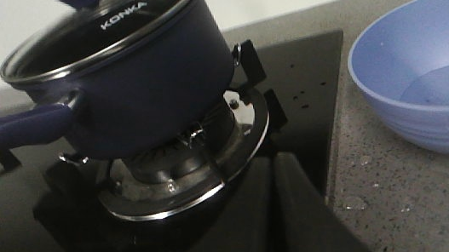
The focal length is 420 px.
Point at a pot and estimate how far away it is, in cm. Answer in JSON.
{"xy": [134, 65], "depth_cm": 28.6}
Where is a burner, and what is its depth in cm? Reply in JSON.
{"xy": [155, 184], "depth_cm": 36.9}
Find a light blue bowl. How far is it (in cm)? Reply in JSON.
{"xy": [446, 68], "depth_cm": 35.1}
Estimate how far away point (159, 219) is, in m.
0.342
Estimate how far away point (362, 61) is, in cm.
32.2
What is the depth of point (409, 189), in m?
0.284
